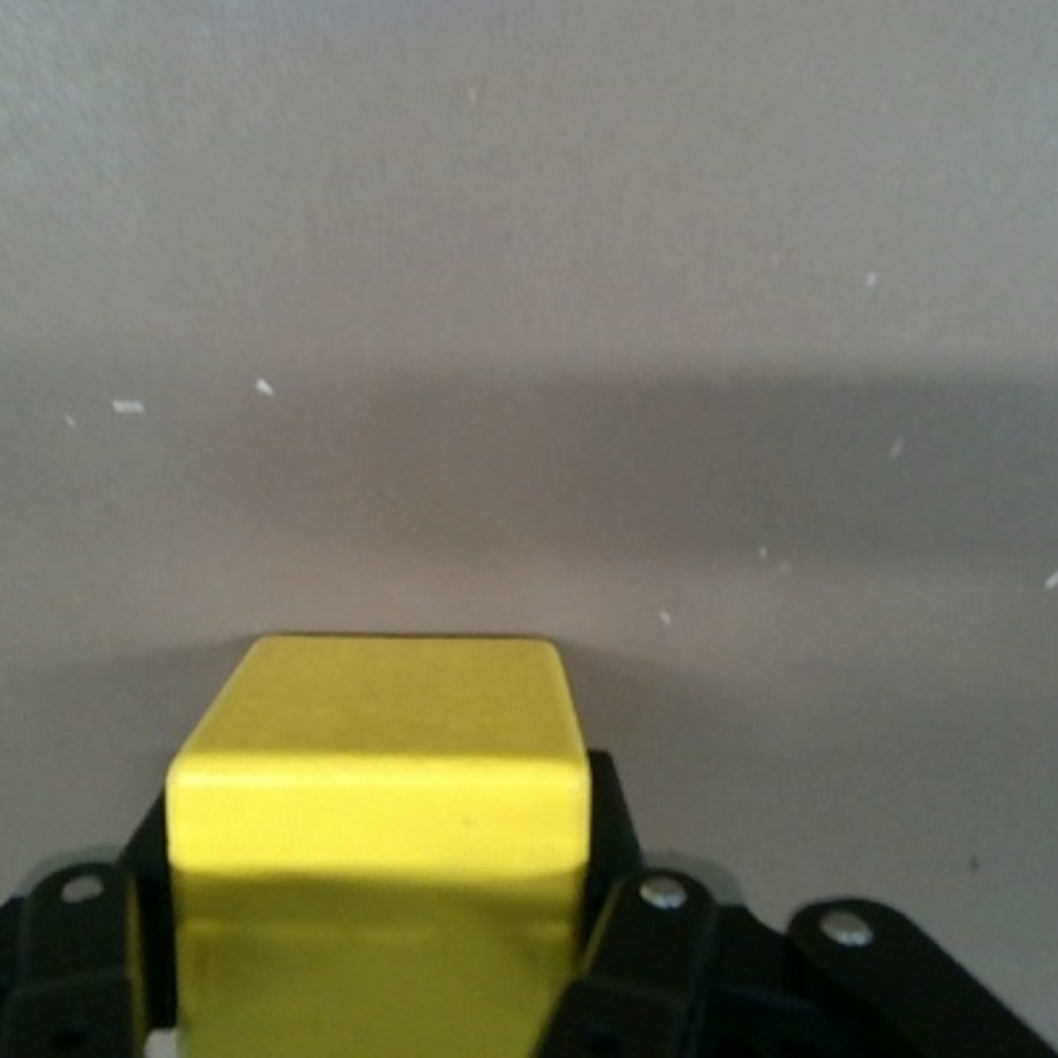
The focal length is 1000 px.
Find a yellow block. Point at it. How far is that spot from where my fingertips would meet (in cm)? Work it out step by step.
Where the fingertips would meet: pixel (406, 805), depth ≈ 16.4 cm
Yellow block: pixel (381, 798), depth ≈ 11.5 cm
Ahead = object depth − fingertip depth = 11.5 − 16.4 = -4.9 cm
Right of the fingertips ≈ 0.0 cm
Down from the fingertips ≈ -1.9 cm
Straight-line distance = √(ahead² + right² + down²) = √((-4.9)² + 0.0² + (-1.9)²) = 5.3 cm
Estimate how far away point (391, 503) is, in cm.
15.8
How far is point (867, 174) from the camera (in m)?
0.148
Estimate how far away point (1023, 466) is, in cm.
15.7
